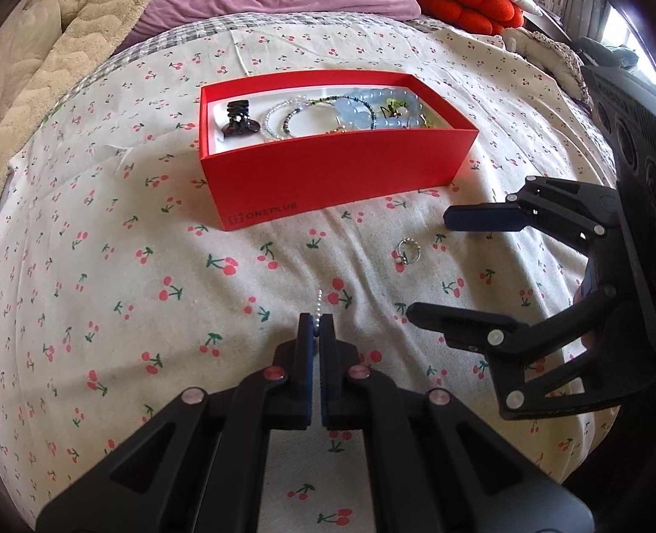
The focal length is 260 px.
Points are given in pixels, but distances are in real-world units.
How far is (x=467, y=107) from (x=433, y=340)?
301 millimetres

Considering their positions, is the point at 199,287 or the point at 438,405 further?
the point at 199,287

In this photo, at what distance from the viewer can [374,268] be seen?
0.494 ft

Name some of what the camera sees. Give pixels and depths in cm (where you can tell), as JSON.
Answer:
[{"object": "bed sheet", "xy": [114, 287], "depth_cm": 11.8}, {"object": "small silver bead chain", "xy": [319, 301]}, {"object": "red box", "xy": [334, 177], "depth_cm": 14.3}]

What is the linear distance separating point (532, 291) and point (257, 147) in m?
0.185

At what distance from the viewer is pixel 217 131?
0.434ft

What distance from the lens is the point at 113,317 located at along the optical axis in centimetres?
11.1

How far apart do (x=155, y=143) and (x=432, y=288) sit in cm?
24.2

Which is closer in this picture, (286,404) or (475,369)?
(286,404)

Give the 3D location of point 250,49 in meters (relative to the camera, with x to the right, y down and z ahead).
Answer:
(-0.097, -0.284, 0.241)

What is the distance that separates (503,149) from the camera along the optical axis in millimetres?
226

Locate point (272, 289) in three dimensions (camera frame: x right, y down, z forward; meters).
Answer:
(-0.030, 0.013, 0.139)

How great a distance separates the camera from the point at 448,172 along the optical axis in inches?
6.94

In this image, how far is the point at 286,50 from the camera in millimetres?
257

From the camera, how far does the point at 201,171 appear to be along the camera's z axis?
168 mm

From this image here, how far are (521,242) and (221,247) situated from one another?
21.9 centimetres

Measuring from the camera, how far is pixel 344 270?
0.148 metres
